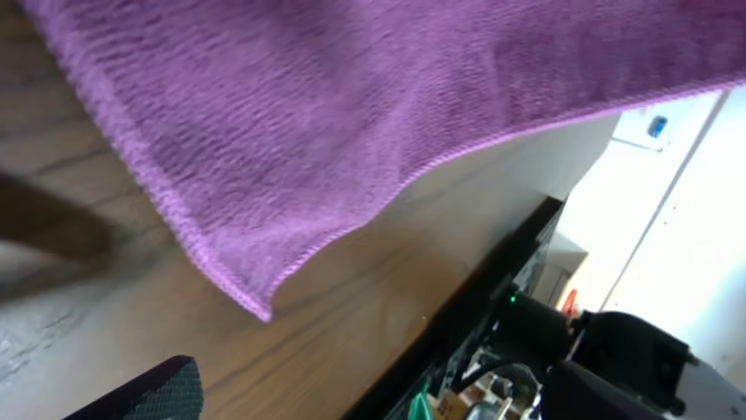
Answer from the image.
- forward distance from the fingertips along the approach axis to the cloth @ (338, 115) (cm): 6.4
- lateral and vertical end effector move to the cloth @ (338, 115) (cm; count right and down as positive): -0.9, -4.7
